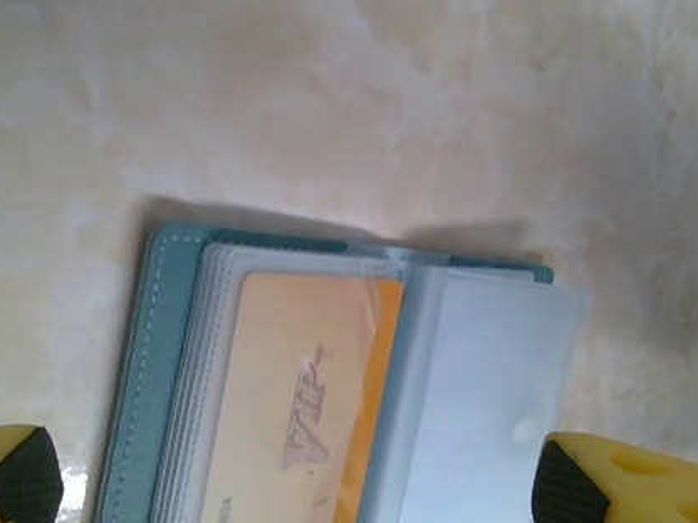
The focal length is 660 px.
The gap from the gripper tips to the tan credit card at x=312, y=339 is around 0.073 m.
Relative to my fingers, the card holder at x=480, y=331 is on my right.
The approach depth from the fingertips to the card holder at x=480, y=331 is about 0.100 m.
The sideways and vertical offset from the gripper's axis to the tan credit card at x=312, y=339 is 0.005 m to the right and 0.028 m down.
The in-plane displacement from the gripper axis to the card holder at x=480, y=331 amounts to 0.058 m to the right and 0.049 m down.
